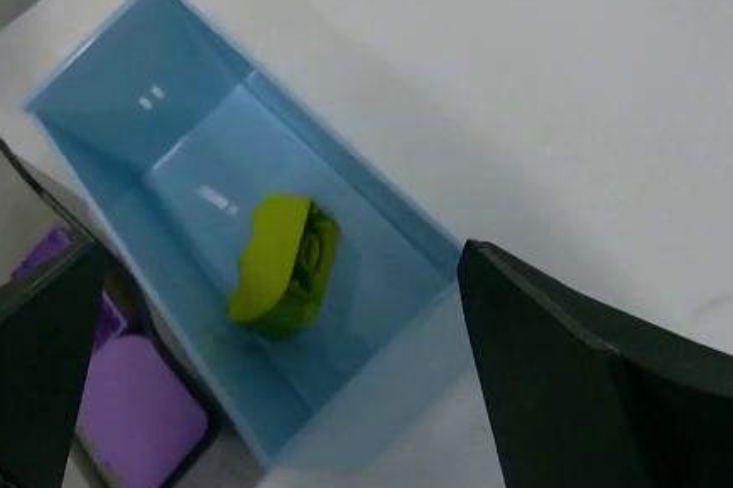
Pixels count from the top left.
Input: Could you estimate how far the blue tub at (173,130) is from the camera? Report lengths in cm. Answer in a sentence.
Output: From the viewpoint of this photo, the blue tub at (173,130) is 30.3 cm away.
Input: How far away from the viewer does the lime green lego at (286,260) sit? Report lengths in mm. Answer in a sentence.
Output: The camera sees the lime green lego at (286,260) at a depth of 226 mm.
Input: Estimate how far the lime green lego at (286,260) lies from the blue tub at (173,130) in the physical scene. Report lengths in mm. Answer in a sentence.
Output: The lime green lego at (286,260) lies at a distance from the blue tub at (173,130) of about 105 mm.
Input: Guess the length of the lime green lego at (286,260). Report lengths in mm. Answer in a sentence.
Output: The actual length of the lime green lego at (286,260) is close to 50 mm.
